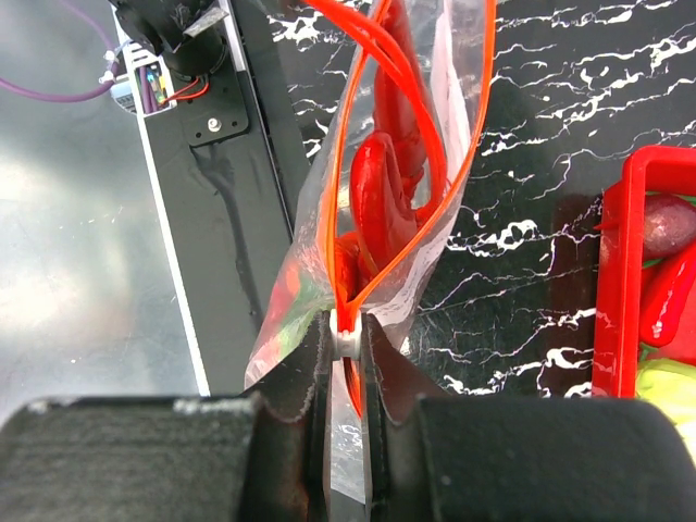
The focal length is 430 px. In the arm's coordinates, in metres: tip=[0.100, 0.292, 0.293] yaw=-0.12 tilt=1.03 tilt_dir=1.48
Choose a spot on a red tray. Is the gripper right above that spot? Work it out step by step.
Red tray: pixel (656, 169)
Where the gripper would land: (347, 321)
Offset right in the image: about 0.255 m
Offset up in the image: about 0.132 m
Image right, in the arm's axes = (cos(yaw), sin(yaw)) = (cos(-0.12), sin(-0.12)) = (0.993, -0.120)
Image up, in the arm's axes = (-sin(yaw), cos(yaw)) = (0.120, 0.993)
Move = offset right * image right + offset up * image up = 0.255 * (0.993, -0.120) + 0.132 * (0.120, 0.993) = (0.269, 0.100) m
Goal = tip + move = (0.100, 0.292) + (0.269, 0.100) = (0.369, 0.392) m
Distance to move = sqrt(0.269^2 + 0.100^2) = 0.287 m
Lined up (within 0.02 m)? 0.287 >= 0.02, so no
